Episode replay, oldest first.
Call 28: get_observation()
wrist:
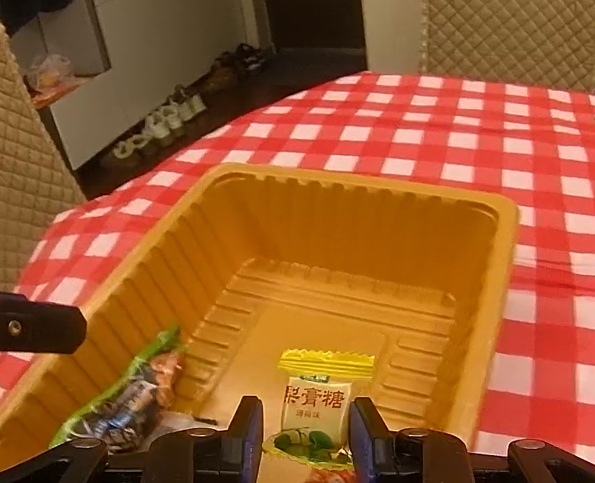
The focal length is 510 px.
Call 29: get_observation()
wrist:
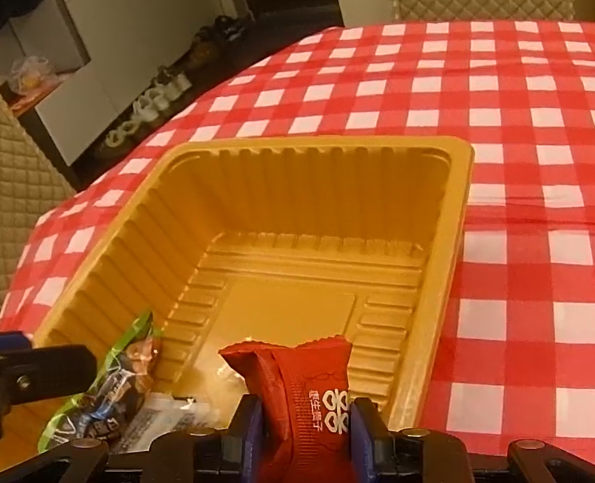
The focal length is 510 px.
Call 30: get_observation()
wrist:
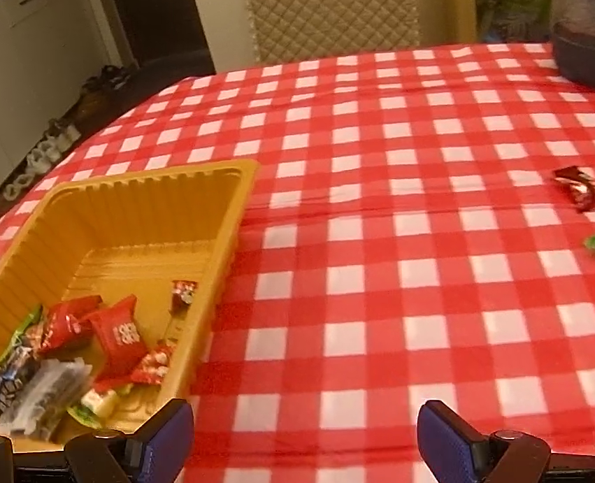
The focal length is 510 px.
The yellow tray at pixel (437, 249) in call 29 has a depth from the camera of twenty-four centimetres.
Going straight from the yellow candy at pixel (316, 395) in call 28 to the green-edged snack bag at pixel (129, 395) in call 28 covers sixteen centimetres.
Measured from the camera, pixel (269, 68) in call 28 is three hundred six centimetres away.
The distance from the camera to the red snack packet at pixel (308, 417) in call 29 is thirteen centimetres.
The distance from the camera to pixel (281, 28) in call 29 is two hundred ninety-five centimetres.
